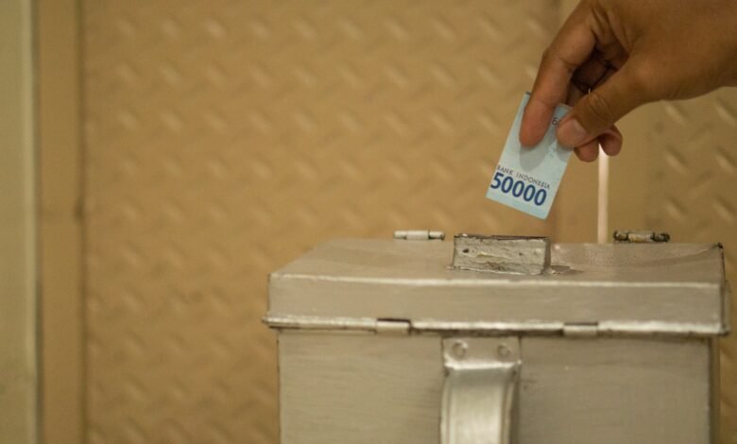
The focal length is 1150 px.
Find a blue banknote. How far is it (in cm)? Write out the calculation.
Location: (530, 168)
Edges: (517, 209), (558, 105)
Size in the image = sqrt((558 - 517)^2 + (209 - 105)^2) = 112 px
Real size ≈ 6.8 cm
Distance from the camera = focal length * real size / size in the image = 1150 * 6.8 / 112 = 69.8 cm
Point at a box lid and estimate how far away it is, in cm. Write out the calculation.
Location: (503, 296)
Edges: (272, 288), (726, 292)
Size in the image = sqrt((726 - 272)^2 + (292 - 288)^2) = 454 px
Real size ≈ 23.6 cm
Distance from the camera = focal length * real size / size in the image = 1150 * 23.6 / 454 = 59.8 cm
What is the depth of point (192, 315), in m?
0.958
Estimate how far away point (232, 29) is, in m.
0.940
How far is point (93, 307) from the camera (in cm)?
96.9
